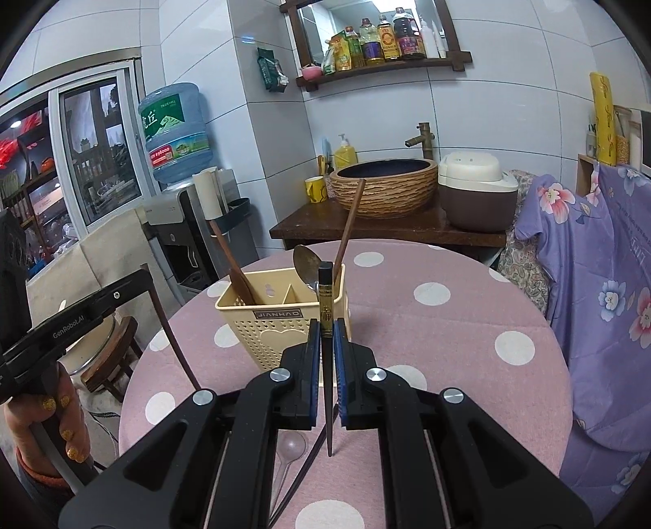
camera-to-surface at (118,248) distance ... 30.1 in.
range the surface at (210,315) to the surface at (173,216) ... 18.6 in.
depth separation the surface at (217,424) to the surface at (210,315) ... 17.3 in.
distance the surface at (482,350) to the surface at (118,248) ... 46.9 in.
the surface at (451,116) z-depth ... 31.4 in.
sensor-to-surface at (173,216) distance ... 29.8 in.
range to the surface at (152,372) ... 14.4 in.
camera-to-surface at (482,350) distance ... 11.6 in.
